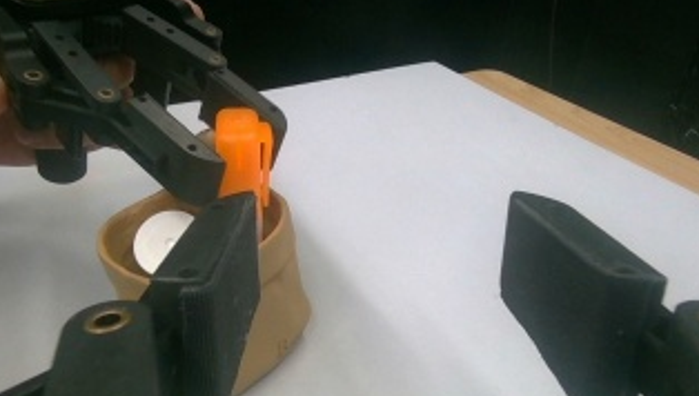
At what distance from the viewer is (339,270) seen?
28.8 centimetres

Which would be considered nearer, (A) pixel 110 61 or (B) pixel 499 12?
(A) pixel 110 61

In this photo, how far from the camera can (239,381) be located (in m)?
0.206

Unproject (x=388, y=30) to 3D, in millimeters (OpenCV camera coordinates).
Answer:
(96, -419, 1207)

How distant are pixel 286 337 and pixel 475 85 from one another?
16.57 inches

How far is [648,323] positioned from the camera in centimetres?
6.8

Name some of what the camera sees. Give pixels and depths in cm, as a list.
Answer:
- tan cup (274, 283): 19.9 cm

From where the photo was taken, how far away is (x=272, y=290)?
0.655 ft

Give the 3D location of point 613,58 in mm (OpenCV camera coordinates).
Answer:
(712, -376, 1327)

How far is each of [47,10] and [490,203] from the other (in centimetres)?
28.9

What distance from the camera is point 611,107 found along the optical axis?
139.9 centimetres

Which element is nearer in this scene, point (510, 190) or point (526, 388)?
point (526, 388)

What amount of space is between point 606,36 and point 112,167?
1328 millimetres

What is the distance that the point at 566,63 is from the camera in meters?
1.390

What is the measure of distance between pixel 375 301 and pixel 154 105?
161 millimetres

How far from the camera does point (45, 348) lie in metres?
0.232

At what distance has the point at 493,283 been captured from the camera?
0.931 ft

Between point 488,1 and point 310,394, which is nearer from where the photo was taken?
point 310,394
